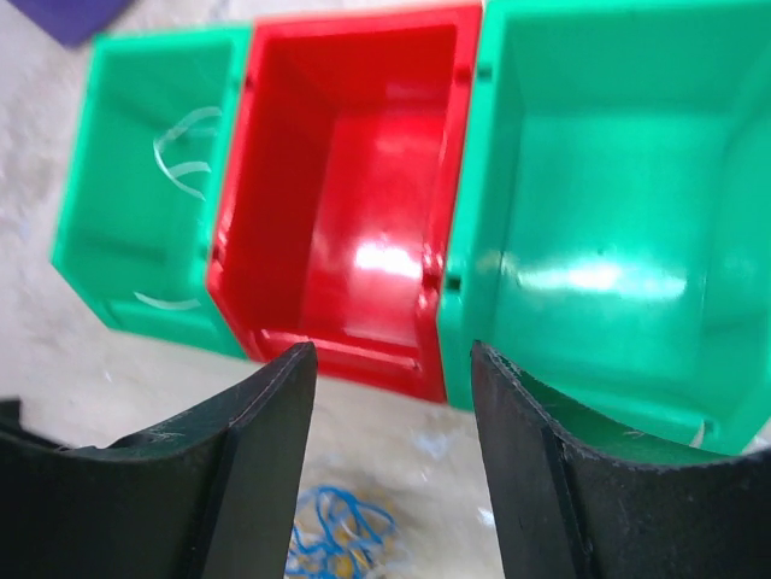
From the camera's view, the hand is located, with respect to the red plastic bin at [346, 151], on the right.
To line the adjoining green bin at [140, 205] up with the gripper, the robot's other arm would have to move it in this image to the right.
